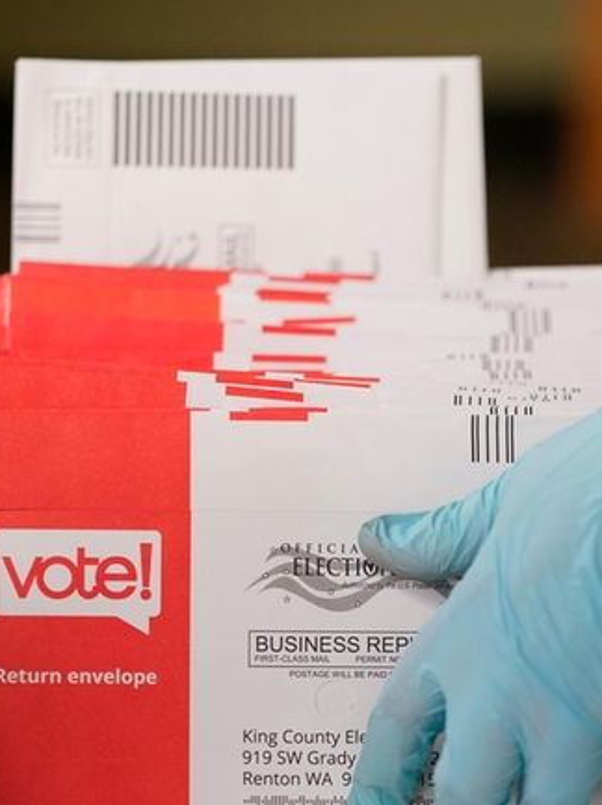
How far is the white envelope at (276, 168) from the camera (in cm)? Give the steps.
Edge pixels: (13, 168), (483, 168)
Real span ≈ 17.2 cm
Span in pixels = 483 - 13 = 470 px
Focal length ≈ 3800 px
Depth = focal length · real span / span in pixels = 3800 · 17.2 / 470 = 139.1 cm
